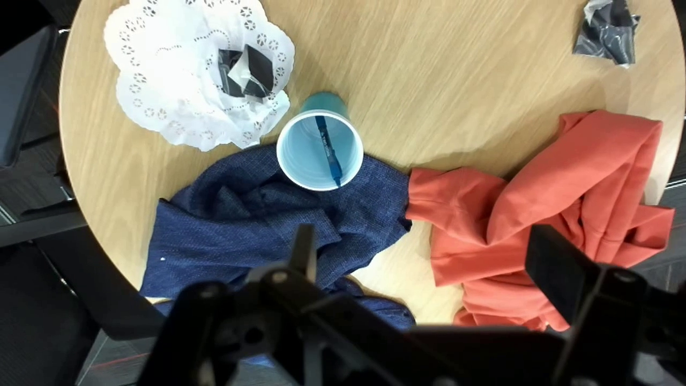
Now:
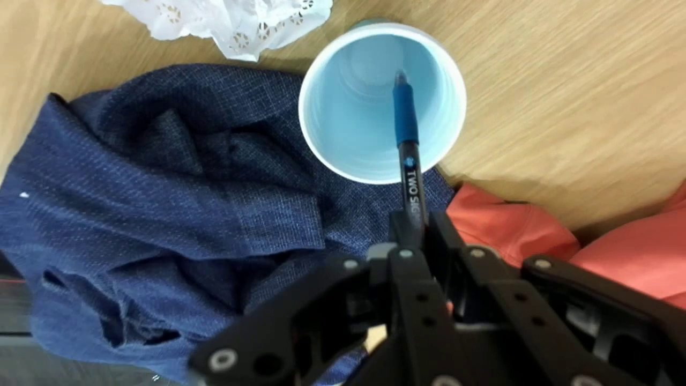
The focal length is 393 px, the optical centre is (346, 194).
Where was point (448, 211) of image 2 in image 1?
[409, 191]
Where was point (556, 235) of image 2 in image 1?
[485, 182]
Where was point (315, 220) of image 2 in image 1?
[327, 223]
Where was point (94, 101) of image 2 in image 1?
[182, 195]
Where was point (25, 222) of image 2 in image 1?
[166, 275]
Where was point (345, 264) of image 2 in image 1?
on the gripper
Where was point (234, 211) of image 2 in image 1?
[276, 232]
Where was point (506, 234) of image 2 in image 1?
[450, 192]
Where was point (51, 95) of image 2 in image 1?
[160, 199]
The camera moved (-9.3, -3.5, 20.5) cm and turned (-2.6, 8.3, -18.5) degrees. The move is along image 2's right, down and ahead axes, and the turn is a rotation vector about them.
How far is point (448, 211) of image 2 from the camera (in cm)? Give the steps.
Match in image 1: (409, 191)
Lens distortion: small
With the camera's turn undone = (409, 191) rotated by (2.6, -8.3, 18.5) degrees = (353, 184)
Disparity in x = 353 - 448 = -95 px
Pixels from centre = 353 - 346 = 7 px
Depth = (focal length * move right - pixels from centre * move ahead) / disparity = (393 * (-9.3) - 7 * 20.5) / (-95) = (-3654.9 - 143.5) / (-95) = -3798.4 / (-95) = 40.0 cm
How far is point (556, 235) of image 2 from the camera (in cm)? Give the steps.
Match in image 1: (485, 182)
Lens distortion: small
With the camera's turn undone = (485, 182) rotated by (2.6, -8.3, 18.5) degrees = (424, 199)
Disparity in x = 424 - 556 = -132 px
Pixels from centre = 424 - 346 = 78 px
Depth = (focal length * move right - pixels from centre * move ahead) / disparity = (393 * (-9.3) - 78 * 20.5) / (-132) = (-3654.9 - 1599) / (-132) = -5253.9 / (-132) = 39.8 cm
